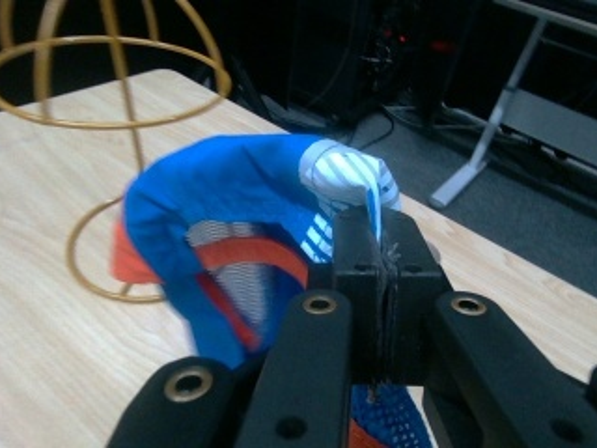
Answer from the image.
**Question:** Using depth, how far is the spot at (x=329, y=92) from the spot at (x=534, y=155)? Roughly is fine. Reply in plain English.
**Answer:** roughly 3ft

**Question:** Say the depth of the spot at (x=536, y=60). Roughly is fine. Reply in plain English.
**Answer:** The spot at (x=536, y=60) sits about 5ft away.

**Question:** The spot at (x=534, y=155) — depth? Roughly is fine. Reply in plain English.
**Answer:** That's 6ft.

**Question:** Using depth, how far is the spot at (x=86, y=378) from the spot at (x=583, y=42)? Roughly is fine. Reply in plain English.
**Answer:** It's about 6ft.

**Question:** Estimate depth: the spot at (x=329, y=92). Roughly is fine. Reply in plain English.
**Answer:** Estimated at 5ft.

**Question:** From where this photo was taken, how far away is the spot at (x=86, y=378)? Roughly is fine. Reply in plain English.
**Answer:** Roughly 1ft.

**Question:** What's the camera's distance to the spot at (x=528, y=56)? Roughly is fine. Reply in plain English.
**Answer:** About 4ft from the camera.

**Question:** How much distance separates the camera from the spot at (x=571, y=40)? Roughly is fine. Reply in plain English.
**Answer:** 5ft, roughly.

